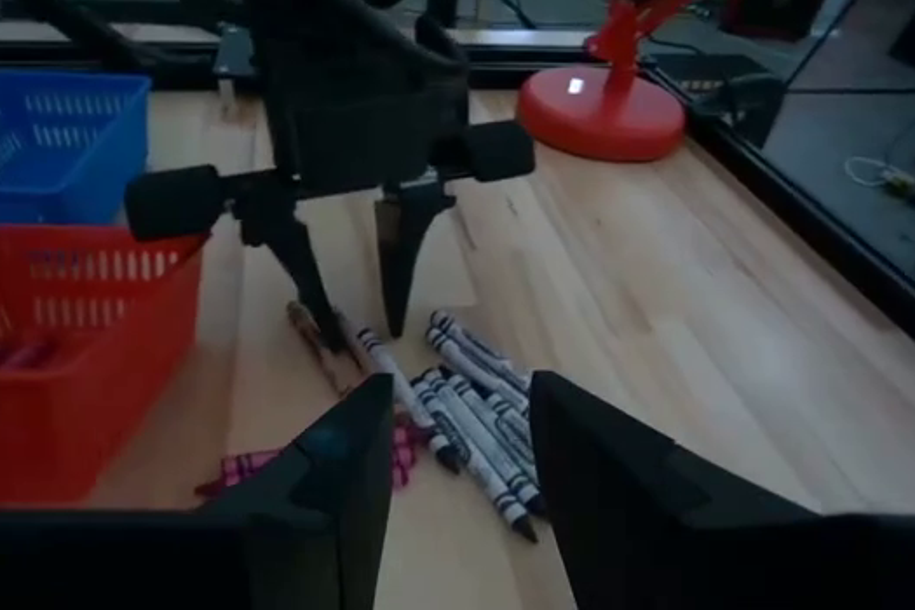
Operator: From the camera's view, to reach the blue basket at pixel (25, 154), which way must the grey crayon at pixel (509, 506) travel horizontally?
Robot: left
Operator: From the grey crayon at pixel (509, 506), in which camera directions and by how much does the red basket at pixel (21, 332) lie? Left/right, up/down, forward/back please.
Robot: left: 23.8 centimeters; up: 6.8 centimeters; forward: 5.4 centimeters
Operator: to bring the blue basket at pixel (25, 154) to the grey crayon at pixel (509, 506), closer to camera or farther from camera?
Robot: closer
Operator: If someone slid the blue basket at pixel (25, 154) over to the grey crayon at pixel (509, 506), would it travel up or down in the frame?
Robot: down
